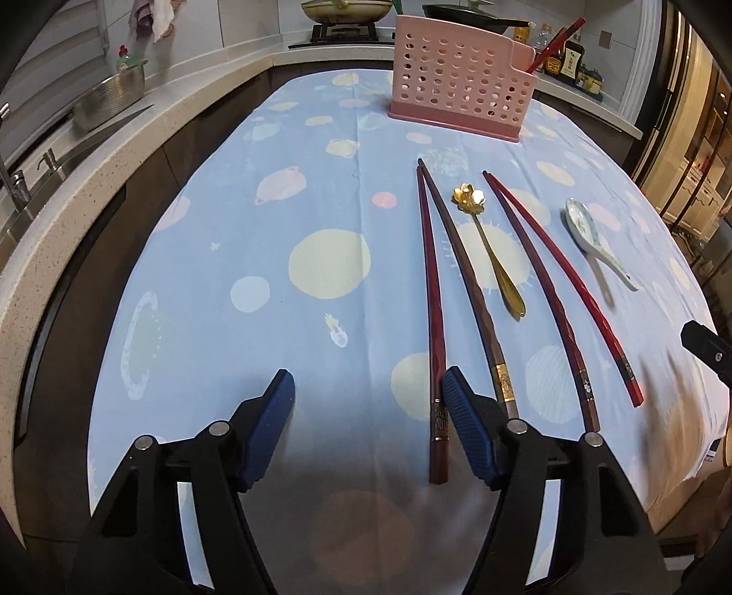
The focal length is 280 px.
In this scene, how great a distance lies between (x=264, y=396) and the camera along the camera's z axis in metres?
0.095

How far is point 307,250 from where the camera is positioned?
0.174 meters

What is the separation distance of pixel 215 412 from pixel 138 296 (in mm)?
110

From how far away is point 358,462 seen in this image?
0.107 meters

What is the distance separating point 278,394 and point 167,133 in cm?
38.5

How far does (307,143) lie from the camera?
25.8cm

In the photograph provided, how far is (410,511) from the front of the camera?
94 millimetres

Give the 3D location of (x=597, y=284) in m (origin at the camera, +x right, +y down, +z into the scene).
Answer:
(0.183, -0.010, 0.168)

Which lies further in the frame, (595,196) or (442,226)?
(595,196)

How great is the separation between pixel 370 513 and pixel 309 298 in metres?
0.114

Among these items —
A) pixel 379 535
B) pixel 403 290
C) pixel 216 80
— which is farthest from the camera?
pixel 216 80

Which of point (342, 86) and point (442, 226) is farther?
point (342, 86)

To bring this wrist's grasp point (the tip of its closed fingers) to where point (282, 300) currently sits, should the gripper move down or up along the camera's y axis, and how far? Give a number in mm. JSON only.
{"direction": "up", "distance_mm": 33}

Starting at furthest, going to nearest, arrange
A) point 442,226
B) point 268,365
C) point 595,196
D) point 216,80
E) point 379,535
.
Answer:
point 216,80
point 595,196
point 442,226
point 268,365
point 379,535

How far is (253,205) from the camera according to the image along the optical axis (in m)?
0.200

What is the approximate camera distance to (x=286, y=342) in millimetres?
139

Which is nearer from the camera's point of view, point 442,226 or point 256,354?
point 256,354

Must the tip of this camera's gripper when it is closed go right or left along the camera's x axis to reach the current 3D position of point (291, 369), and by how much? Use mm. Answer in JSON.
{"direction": "left", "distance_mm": 37}

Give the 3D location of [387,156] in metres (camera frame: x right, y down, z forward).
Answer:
(0.020, -0.133, 0.243)

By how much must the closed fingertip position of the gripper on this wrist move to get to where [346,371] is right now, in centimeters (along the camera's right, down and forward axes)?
(-1.0, 0.1, 0.1)

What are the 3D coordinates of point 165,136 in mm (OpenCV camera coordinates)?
(-271, -216, 259)

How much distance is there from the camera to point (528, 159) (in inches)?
10.79

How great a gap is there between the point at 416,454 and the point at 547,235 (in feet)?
0.624

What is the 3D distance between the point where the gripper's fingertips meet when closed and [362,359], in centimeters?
0.6

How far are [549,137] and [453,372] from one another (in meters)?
0.461

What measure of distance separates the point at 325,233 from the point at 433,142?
0.602ft

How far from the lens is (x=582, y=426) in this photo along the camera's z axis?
11.1cm
